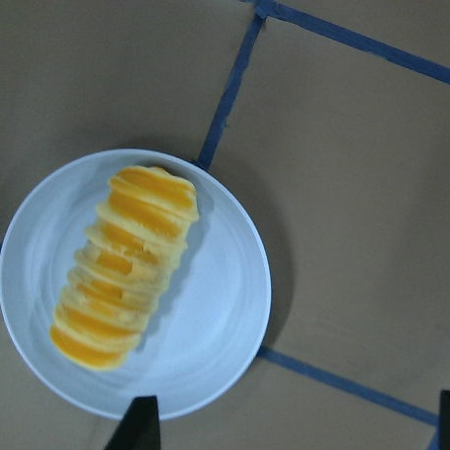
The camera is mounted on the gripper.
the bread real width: 62 mm.
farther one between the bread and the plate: The plate.
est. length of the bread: 146 mm.
